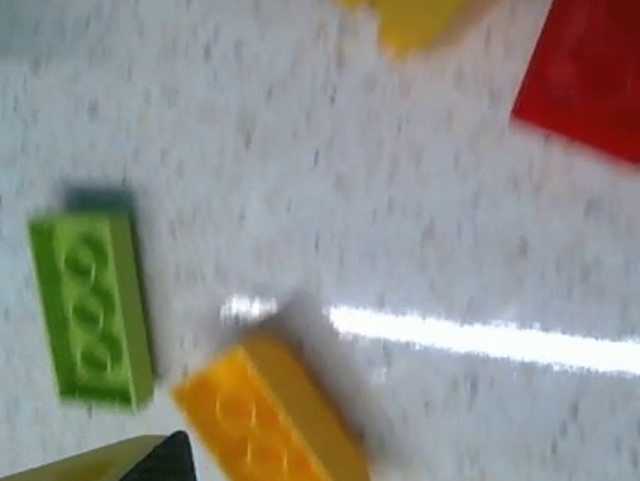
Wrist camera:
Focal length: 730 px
Prompt: Sweeping left in the camera image, does the gripper travel toward or away from the red brick @ (x=622, y=32)?
Response: away from

Prompt: If this photo were printed on thin paper, held up to a light and viewed from the back, on which side would the red brick @ (x=622, y=32) be: left or right?
Response: left

